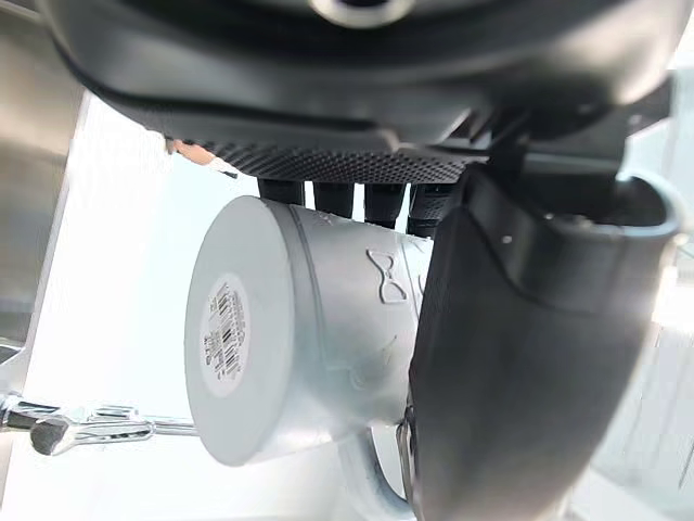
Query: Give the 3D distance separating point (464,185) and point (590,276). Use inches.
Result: Best guess: 0.9 inches.
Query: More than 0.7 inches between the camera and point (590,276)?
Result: yes
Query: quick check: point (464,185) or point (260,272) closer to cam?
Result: Point (464,185) is closer to the camera.
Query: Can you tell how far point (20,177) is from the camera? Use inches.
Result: Looks like 13.0 inches.
